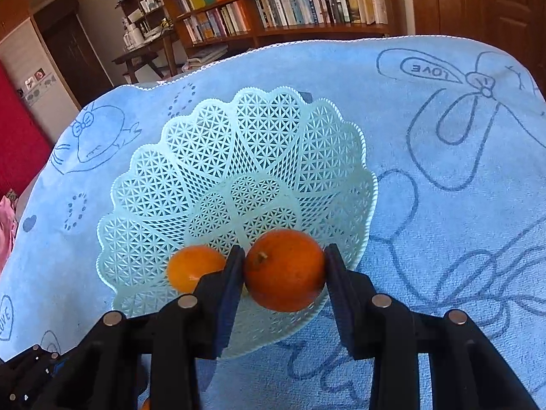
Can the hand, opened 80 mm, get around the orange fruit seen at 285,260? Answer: Yes.
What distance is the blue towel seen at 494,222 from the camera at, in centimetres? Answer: Looks like 14.8 cm.
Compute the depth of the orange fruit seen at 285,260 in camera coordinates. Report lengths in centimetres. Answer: It's roughly 10.2 cm from the lens.
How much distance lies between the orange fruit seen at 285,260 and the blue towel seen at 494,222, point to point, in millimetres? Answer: It comes to 165 mm.
